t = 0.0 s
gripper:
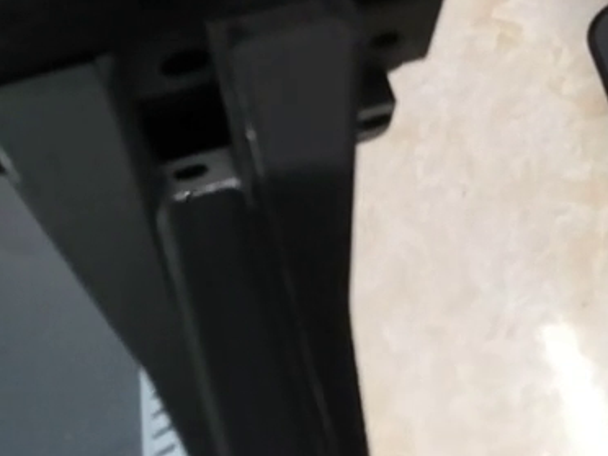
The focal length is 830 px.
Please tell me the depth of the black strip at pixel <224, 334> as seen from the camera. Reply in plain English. The depth of the black strip at pixel <224, 334> is 9.9 cm.
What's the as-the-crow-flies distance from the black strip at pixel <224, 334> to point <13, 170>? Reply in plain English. From the black strip at pixel <224, 334> to point <13, 170> it is 4.0 cm.
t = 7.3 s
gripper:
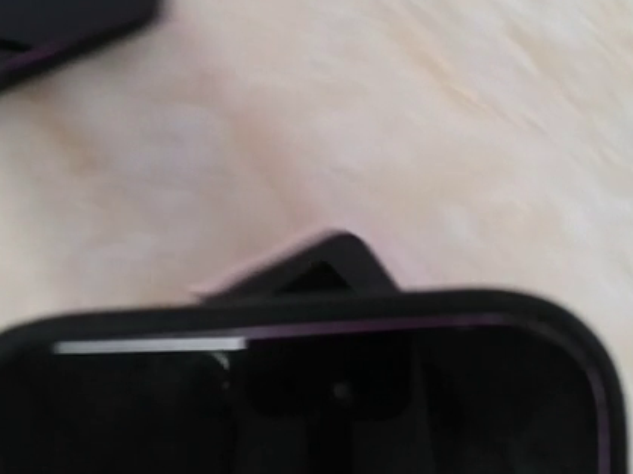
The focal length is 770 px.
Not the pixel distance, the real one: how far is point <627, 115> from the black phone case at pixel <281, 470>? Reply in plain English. The direct distance between point <627, 115> and the black phone case at pixel <281, 470> works out to 29.6 cm.
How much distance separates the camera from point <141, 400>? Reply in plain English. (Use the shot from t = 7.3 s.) In camera coordinates, point <141, 400> has a depth of 7.8 cm.
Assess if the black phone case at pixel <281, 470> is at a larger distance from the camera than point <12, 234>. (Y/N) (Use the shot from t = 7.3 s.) N
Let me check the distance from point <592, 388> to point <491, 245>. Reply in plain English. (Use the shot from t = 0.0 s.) Straight-line distance, point <592, 388> to point <491, 245>: 7.2 cm.
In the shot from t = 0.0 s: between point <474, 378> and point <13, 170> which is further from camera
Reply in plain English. Looking at point <474, 378> and point <13, 170>, the one further back is point <474, 378>.
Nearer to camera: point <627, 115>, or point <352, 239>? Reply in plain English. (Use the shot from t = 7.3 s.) Looking at point <627, 115> and point <352, 239>, what sits nearer the lens is point <352, 239>.
